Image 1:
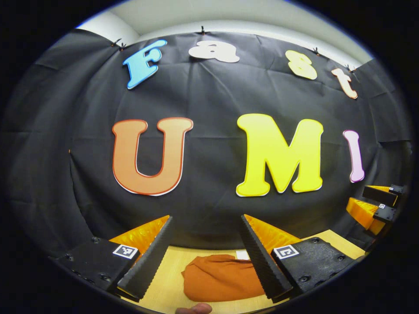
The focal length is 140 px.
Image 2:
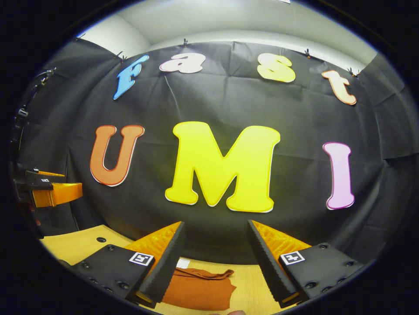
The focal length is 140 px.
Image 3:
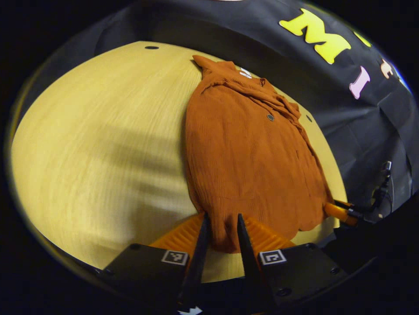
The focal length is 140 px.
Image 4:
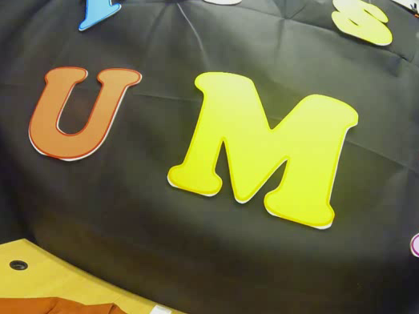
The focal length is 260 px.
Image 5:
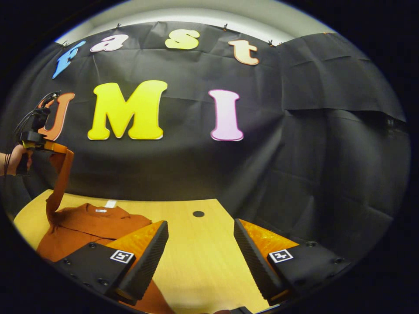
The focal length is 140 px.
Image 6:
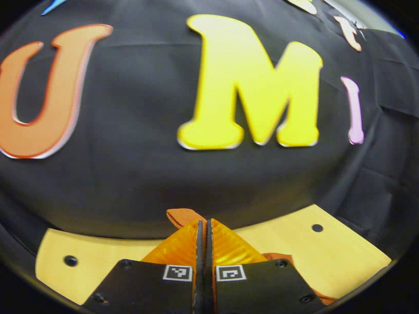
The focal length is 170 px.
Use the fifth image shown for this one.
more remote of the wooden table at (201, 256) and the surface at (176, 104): The surface at (176, 104)
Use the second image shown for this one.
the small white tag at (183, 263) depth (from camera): 44 centimetres
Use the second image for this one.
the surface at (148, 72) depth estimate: 65 centimetres
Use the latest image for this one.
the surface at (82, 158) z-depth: 24 centimetres
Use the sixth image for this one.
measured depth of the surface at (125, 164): 27 centimetres
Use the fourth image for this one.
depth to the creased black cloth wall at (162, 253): 59 centimetres
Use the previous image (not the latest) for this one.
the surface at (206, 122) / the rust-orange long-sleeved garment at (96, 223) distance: 74 centimetres
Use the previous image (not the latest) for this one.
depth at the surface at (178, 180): 72 centimetres
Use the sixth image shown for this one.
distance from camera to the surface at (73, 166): 24 centimetres
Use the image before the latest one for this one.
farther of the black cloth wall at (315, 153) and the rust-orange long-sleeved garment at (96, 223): The black cloth wall
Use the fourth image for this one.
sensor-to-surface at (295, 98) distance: 60 centimetres
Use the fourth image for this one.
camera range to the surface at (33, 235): 68 centimetres
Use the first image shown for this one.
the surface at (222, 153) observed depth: 44 centimetres
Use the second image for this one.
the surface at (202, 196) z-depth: 47 centimetres
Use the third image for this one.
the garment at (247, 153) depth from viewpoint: 21 centimetres
